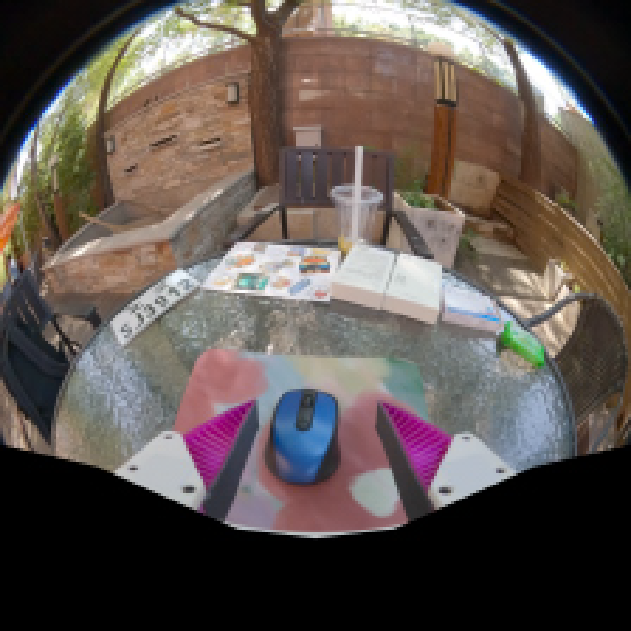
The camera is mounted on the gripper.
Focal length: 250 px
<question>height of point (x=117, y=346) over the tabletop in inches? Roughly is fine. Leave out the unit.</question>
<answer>0</answer>
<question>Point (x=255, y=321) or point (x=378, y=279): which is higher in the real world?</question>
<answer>point (x=378, y=279)</answer>
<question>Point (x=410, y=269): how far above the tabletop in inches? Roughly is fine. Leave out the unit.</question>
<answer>1</answer>
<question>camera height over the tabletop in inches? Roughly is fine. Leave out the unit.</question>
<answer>9</answer>
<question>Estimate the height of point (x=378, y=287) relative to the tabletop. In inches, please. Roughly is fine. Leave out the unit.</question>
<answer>1</answer>
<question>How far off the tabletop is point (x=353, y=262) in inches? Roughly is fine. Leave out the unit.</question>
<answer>1</answer>
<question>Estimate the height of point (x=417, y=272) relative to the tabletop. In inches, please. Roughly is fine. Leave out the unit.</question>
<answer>1</answer>
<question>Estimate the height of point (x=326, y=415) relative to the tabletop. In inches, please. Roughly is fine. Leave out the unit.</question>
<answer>1</answer>
